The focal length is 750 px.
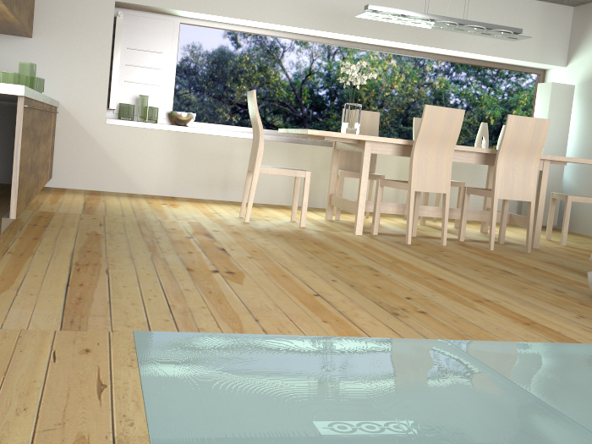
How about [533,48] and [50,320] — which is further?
[533,48]

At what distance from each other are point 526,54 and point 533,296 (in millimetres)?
5016

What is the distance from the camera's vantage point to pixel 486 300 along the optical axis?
356 cm

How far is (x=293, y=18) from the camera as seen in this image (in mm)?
7419

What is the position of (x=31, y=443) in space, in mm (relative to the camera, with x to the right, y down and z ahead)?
(-533, 447, 1535)

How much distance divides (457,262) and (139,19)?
434 centimetres

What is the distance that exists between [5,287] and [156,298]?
56 centimetres

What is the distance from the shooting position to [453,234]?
6447 mm

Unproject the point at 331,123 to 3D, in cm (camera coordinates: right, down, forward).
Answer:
(38, -106, 810)

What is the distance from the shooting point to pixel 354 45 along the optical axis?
26.3 ft

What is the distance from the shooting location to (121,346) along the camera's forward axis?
2.26 m

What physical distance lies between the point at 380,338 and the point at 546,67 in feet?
21.9

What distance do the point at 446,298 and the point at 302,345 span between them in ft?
4.16

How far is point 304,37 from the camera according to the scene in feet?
25.8

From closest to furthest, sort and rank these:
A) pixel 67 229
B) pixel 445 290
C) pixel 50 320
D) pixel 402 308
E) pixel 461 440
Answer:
pixel 461 440
pixel 50 320
pixel 402 308
pixel 445 290
pixel 67 229

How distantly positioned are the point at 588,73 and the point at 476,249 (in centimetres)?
343

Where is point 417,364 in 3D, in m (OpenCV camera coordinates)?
(0.38, 0.45, 2.37)

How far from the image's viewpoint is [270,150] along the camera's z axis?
753cm

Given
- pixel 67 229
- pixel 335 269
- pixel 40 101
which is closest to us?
pixel 335 269

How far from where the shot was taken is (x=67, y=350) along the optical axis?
2.17m

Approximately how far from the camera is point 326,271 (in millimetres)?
3916

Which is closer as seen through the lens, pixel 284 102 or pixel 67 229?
pixel 67 229

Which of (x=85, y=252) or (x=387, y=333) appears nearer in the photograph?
(x=387, y=333)
